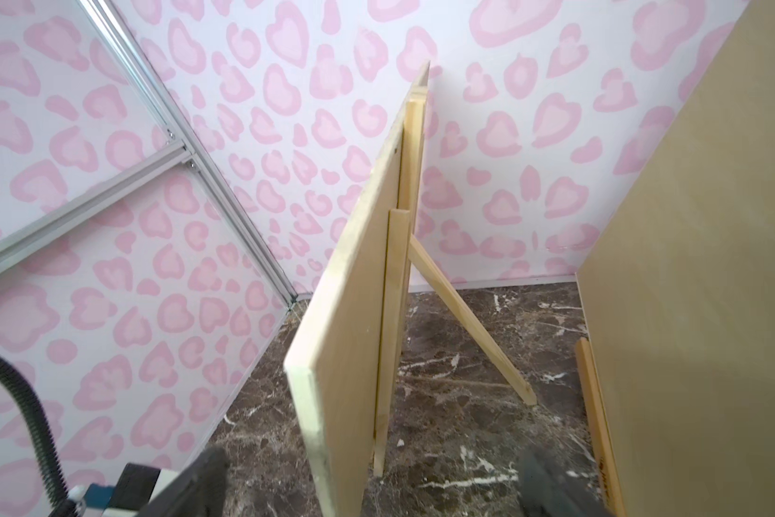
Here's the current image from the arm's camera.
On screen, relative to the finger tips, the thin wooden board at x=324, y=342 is higher.
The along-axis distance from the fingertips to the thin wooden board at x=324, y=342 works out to 8 millimeters.
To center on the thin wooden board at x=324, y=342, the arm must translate left.
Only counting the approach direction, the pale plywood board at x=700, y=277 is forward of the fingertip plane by 158 millimeters.
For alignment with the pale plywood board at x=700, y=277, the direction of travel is right.
